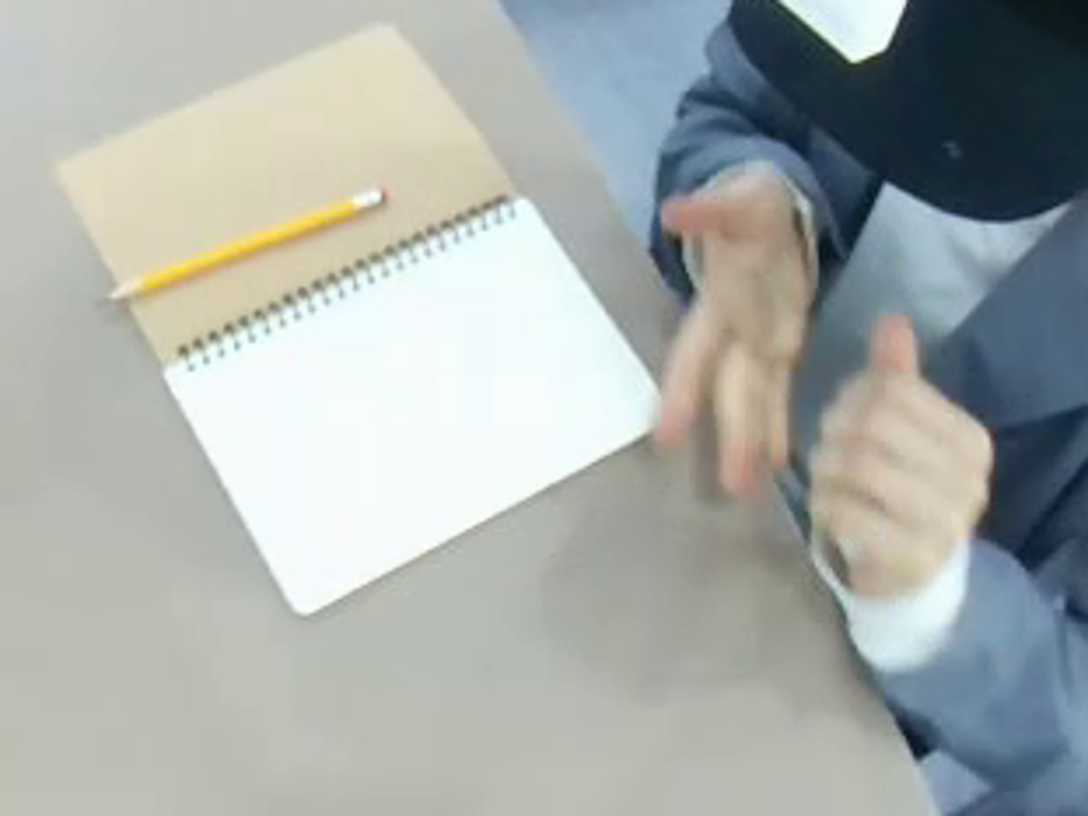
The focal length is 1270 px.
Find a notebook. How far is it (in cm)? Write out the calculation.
Position in the image: (418, 365)
Edges: (177, 397), (526, 204)
Span in pixels = sqrt((526 - 177)^2 + (397 - 204)^2) = 399 px
True span: about 20.5 cm
Depth = focal length * true span / span in pixels = 1270 * 20.5 / 399 = 65.3 cm
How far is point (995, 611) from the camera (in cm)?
49.9
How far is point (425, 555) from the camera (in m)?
0.582
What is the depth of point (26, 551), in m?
0.576
